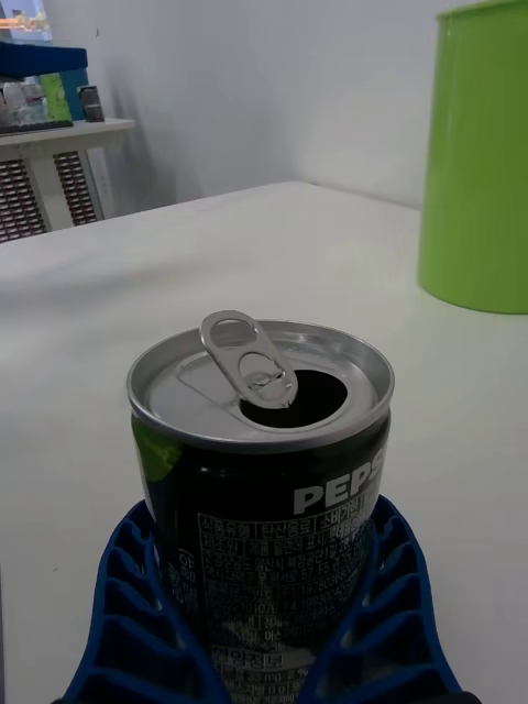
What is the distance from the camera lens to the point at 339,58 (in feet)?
2.322

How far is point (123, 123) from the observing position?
1334 millimetres

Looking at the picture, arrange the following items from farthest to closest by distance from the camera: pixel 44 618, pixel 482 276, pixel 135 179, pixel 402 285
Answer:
pixel 135 179 → pixel 402 285 → pixel 482 276 → pixel 44 618

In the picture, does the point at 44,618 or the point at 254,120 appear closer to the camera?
the point at 44,618

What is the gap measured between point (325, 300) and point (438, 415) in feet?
0.605

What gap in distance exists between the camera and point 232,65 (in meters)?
0.989

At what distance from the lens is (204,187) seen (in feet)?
4.501

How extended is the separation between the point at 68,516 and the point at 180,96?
1.370 metres

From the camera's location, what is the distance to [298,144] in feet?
2.887

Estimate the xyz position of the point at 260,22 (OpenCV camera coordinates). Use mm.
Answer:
(1, -662, 849)

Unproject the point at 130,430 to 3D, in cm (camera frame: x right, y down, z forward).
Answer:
(-8.6, 5.0, 28.7)

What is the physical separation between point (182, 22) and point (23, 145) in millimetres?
569

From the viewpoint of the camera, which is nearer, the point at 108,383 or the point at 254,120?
the point at 108,383

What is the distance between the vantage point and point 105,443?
0.277 meters

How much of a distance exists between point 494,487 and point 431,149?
0.289 metres

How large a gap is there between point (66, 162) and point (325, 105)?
2594 mm

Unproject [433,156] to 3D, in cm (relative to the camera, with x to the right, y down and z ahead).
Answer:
(15.0, -17.1, 37.0)

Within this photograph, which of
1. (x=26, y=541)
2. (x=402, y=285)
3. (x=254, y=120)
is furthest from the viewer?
(x=254, y=120)

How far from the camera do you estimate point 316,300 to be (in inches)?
16.87

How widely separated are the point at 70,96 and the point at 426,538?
1.727 m

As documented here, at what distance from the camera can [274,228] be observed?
2.107 feet

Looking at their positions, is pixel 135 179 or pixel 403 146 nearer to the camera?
pixel 403 146

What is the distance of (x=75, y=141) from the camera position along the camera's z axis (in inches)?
51.57
